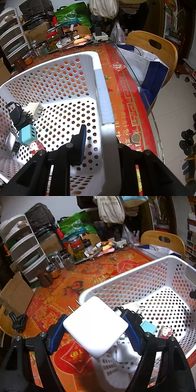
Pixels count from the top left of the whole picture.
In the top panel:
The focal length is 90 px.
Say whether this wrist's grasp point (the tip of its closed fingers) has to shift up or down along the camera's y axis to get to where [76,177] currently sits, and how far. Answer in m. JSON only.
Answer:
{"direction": "down", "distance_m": 0.098}

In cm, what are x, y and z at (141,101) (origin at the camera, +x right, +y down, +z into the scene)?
(11.7, 0.8, 23.0)

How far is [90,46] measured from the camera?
20.20 inches

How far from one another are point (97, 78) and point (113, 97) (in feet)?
0.496

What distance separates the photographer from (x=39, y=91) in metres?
0.214

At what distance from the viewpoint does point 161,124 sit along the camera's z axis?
913 millimetres

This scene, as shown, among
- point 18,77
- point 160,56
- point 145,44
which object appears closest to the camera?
point 18,77

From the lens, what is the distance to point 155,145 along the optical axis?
156 millimetres

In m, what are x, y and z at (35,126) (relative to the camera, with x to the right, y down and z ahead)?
(-0.167, 0.075, 0.197)

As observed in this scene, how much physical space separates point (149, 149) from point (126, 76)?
231mm

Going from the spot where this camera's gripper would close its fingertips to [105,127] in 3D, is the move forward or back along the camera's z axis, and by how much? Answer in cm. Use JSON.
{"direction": "back", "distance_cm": 5.9}

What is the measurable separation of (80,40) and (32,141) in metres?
0.617

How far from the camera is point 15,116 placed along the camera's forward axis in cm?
16.5

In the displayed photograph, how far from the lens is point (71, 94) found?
22.8 cm

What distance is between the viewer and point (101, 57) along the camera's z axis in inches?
15.97

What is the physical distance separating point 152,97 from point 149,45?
13.13 inches

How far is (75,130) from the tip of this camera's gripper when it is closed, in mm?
77

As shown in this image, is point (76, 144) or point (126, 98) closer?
point (76, 144)

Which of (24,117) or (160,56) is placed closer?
(24,117)

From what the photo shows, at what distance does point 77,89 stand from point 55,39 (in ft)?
1.826

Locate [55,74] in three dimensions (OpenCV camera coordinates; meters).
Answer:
(-0.094, -0.053, 0.185)

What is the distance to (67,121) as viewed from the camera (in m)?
0.200

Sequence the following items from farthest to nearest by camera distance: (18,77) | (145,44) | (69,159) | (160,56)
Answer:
(145,44)
(160,56)
(18,77)
(69,159)

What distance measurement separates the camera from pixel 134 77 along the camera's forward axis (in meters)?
0.290

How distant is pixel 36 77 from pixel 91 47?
42.1 centimetres

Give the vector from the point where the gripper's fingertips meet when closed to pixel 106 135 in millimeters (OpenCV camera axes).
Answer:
(11, -17, -62)

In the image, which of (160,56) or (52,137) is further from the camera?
(160,56)
